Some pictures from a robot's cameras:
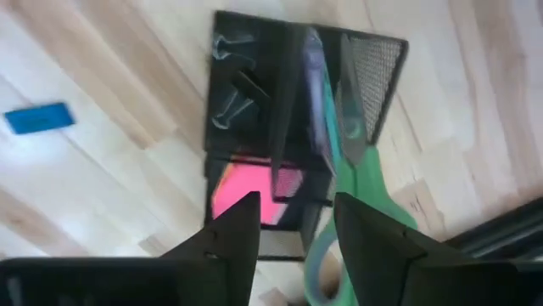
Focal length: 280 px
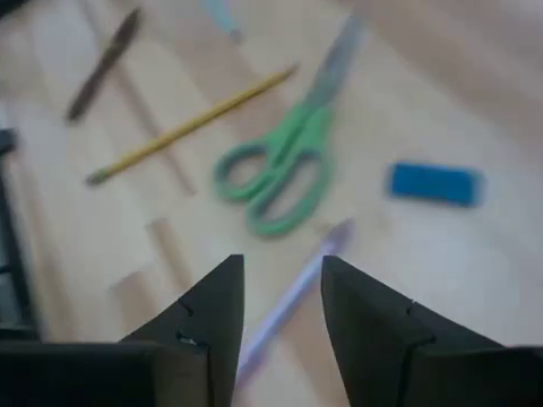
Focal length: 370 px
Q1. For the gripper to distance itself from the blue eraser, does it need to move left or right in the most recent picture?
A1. left

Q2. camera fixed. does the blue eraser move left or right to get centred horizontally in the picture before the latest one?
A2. right

